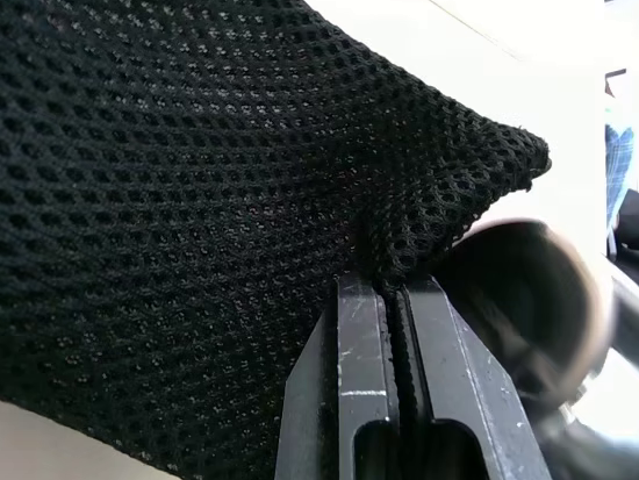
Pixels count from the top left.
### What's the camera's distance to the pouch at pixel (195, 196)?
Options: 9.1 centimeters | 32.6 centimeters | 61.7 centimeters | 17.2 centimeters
9.1 centimeters

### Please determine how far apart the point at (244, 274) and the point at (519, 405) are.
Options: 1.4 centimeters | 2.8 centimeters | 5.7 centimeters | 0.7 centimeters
5.7 centimeters

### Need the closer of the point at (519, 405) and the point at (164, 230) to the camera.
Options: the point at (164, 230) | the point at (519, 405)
the point at (519, 405)

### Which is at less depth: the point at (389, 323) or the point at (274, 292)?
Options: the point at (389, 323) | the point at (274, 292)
the point at (389, 323)

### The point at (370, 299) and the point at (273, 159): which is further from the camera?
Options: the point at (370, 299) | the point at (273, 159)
the point at (273, 159)

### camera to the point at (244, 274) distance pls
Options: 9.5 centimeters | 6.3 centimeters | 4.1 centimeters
9.5 centimeters

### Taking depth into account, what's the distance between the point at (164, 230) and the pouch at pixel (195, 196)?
1.0 centimeters

